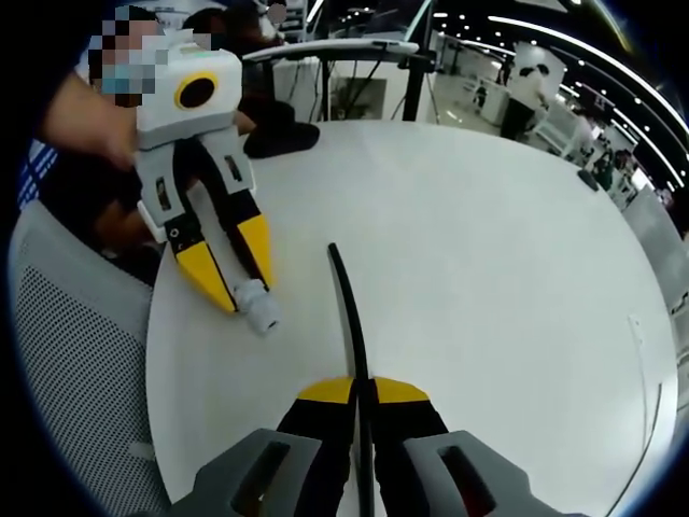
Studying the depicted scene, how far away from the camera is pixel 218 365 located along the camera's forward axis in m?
0.117

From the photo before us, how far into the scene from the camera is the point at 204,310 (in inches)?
5.36

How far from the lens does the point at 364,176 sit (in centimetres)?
22.8

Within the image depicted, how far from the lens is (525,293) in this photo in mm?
159

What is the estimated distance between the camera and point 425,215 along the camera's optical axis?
0.199 metres

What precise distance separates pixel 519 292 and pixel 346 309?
0.149m

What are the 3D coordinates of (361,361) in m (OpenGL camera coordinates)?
(0.003, -0.053, -0.122)

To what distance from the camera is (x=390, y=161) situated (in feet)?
0.820

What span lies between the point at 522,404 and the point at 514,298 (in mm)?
88

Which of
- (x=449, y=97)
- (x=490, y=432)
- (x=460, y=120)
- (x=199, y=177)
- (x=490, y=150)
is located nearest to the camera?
(x=490, y=432)

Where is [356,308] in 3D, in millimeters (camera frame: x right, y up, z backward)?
(1, -27, -146)

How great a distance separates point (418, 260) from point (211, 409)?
7.13 inches

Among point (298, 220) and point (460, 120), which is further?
point (460, 120)

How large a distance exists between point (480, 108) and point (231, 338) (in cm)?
432.5

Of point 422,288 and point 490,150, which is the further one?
point 490,150

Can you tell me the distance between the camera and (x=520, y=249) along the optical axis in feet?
0.616

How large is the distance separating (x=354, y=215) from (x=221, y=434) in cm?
19.4

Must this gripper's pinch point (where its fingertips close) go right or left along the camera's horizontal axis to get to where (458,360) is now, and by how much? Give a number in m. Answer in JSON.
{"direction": "right", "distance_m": 0.063}

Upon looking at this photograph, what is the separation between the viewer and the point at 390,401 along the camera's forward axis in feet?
0.252

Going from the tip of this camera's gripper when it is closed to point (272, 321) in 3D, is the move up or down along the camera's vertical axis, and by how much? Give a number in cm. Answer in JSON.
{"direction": "up", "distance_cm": 2.8}

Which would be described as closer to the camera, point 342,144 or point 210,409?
point 210,409

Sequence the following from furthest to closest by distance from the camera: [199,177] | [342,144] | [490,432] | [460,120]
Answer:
[460,120]
[342,144]
[199,177]
[490,432]

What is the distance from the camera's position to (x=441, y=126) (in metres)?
0.347

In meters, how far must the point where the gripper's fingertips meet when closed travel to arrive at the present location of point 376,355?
0.013

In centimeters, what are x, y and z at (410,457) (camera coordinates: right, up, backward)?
(1.5, -5.1, -4.4)

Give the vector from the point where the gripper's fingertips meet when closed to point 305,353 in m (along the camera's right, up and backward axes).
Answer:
(-0.034, 0.010, -0.002)

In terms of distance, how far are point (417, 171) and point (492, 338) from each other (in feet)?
0.637
